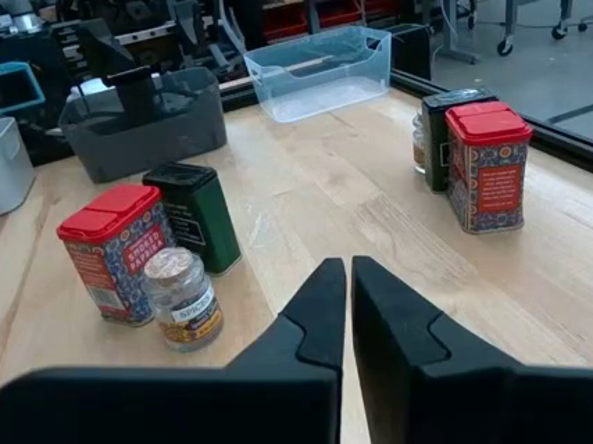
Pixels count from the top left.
Based on the image, is the jar near (178, 282) more than 20 mm across?
yes
if the fingers only open to 62 mm, is the dark green pepper tin near (186, 182) narrow enough for them?
yes
Would moving the dark green pepper tin near (186, 182) left or right bring it to the horizontal centre of the image?
right
The jar near (178, 282) won't move. To reach it, does the dark green pepper tin near (186, 182) go up or down in the image?
down
